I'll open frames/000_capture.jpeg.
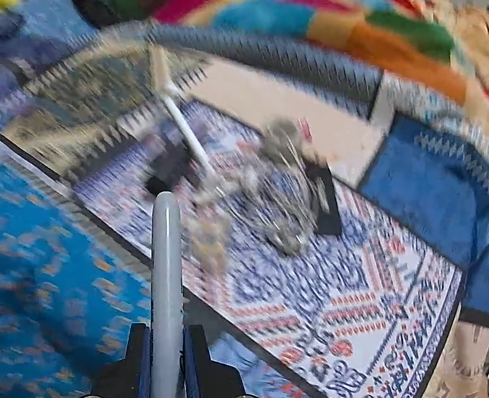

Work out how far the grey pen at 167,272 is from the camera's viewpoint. 11.8 cm
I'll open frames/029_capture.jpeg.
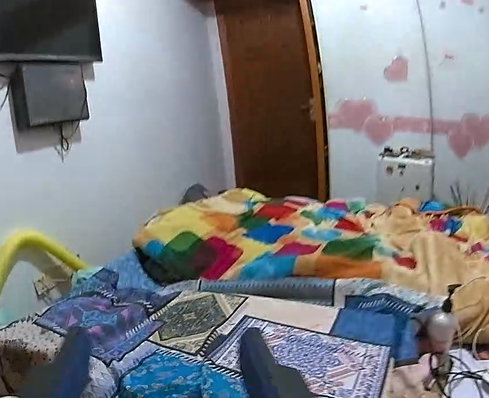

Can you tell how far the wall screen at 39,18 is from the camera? 126.0 cm
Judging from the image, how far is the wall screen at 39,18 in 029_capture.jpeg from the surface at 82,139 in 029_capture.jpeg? 67.6 cm
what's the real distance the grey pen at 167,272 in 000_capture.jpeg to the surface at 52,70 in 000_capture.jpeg 42.1 cm
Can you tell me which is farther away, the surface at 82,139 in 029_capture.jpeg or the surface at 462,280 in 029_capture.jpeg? The surface at 82,139 in 029_capture.jpeg
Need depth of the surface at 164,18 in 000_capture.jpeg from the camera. 58.0 cm
